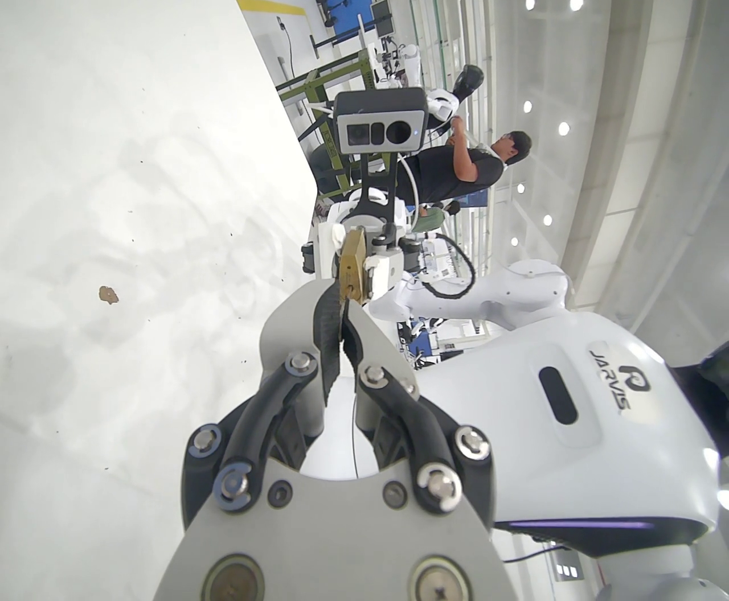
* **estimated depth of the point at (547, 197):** 4246 mm
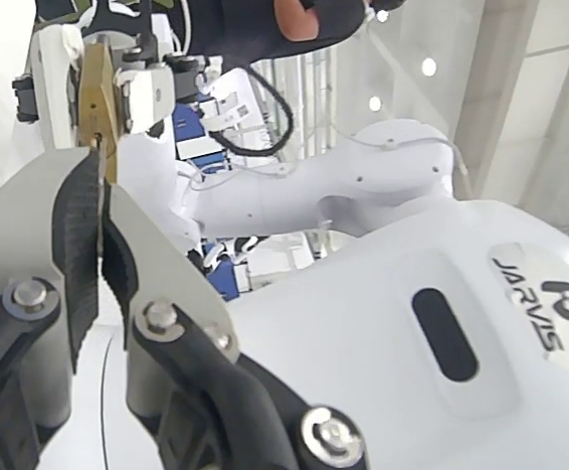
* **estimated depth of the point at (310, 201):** 598 mm
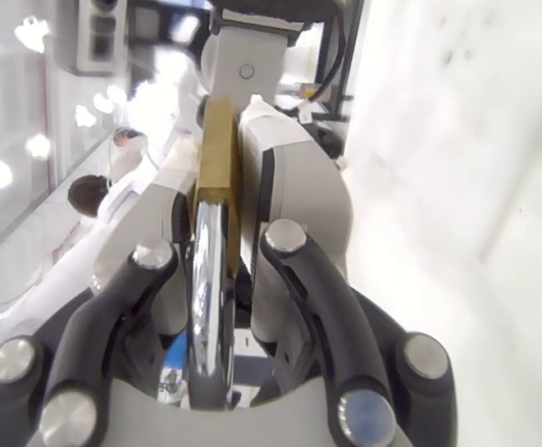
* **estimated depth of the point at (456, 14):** 288 mm
